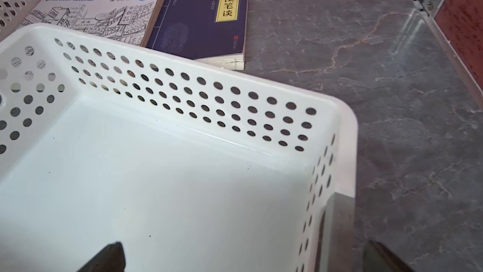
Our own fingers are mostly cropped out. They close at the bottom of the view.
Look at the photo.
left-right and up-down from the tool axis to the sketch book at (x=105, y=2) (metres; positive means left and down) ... (+0.204, -0.058)
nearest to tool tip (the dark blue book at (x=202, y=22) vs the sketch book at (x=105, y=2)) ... dark blue book
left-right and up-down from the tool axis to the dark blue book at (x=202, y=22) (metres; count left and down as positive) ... (+0.054, -0.037)
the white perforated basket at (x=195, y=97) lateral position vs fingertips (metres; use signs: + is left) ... +0.041
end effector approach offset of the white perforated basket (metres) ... 0.148
